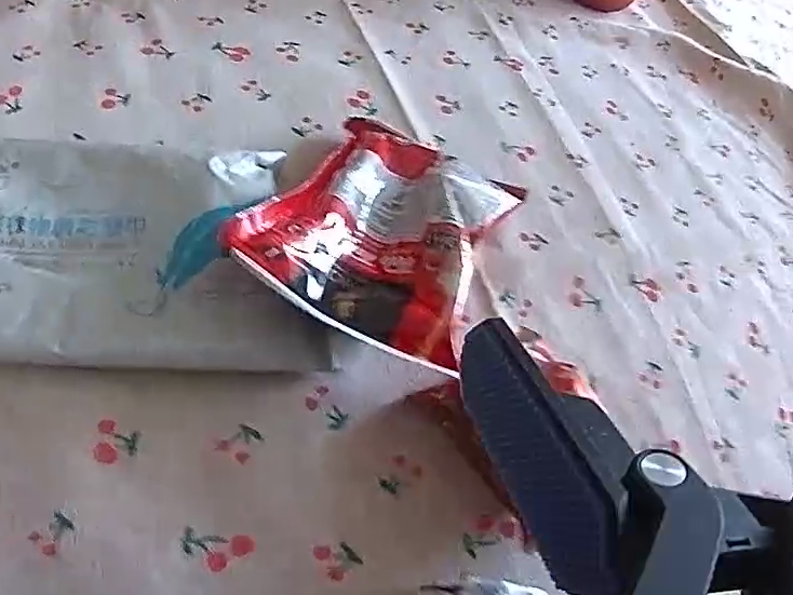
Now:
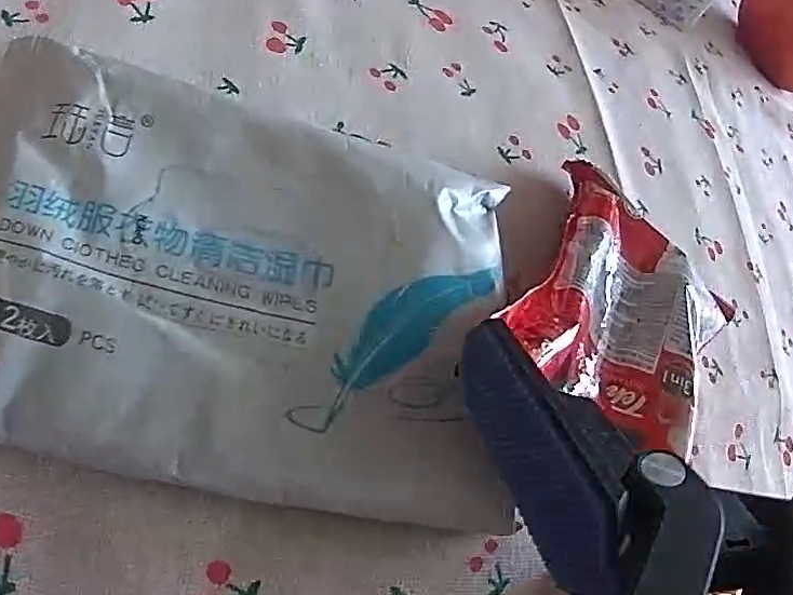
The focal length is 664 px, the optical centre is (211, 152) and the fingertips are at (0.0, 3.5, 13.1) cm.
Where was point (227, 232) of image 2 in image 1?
[75, 215]
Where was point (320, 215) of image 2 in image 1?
[132, 192]
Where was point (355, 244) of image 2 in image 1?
[159, 203]
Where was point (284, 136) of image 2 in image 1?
[105, 153]
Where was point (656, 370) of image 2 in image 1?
[422, 237]
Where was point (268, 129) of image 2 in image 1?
[95, 152]
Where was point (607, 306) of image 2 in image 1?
[369, 204]
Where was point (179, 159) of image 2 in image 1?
[39, 181]
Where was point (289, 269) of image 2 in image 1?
[117, 227]
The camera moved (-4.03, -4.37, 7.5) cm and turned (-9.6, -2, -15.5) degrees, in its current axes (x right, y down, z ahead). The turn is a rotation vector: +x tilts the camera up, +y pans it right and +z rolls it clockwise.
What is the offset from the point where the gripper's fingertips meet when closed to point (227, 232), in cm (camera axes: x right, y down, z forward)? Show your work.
Match in image 1: (75, 215)
Lens distortion: small
Without the rotation = (75, 215) rotated by (9.6, 2, 15.5) degrees = (102, 69)
Disparity in y = 69 - 232 = -163 px
Pixels from centre = 69 - 152 = -83 px
Depth = (focal length × move down - pixels from centre × move ahead) / disparity = (664 × (-4.37) - (-83) × 7.5) / (-163) = (-2901.68 - (-622.5)) / (-163) = -2279.18 / (-163) = 14.0 cm
Right of the camera = (x - centre x) × depth / focal length = (227 - 211) × 14.0 / 664 = 0.3 cm
Down from the camera = (y - centre y) × depth / focal length = (232 - 152) × 14.0 / 664 = 1.7 cm
Offset = (right, down, depth) - fingertips = (0.3, 1.7, 14.0) - (0.0, 3.5, 13.1) = (0.3, -1.8, 0.9) cm
Is that point where the fingertips would close? maybe
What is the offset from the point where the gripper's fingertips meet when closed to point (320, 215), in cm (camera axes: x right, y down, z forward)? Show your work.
Match in image 1: (132, 192)
Lens distortion: small
Without the rotation = (132, 192) rotated by (9.6, 2, 15.5) degrees = (162, 62)
Disparity in x = 162 - 320 = -158 px
Pixels from centre = 162 - 211 = -49 px
Depth = (focal length × move right - pixels from centre × move ahead) / disparity = (664 × (-4.03) - (-49) × 7.5) / (-158) = (-2675.92 - (-367.5)) / (-158) = -2308.42 / (-158) = 14.6 cm
Right of the camera = (x - centre x) × depth / focal length = (320 - 211) × 14.6 / 664 = 2.4 cm
Down from the camera = (y - centre y) × depth / focal length = (215 - 152) × 14.6 / 664 = 1.4 cm
Offset = (right, down, depth) - fingertips = (2.4, 1.4, 14.6) - (0.0, 3.5, 13.1) = (2.4, -2.1, 1.5) cm
Is that point where the fingertips would close? no
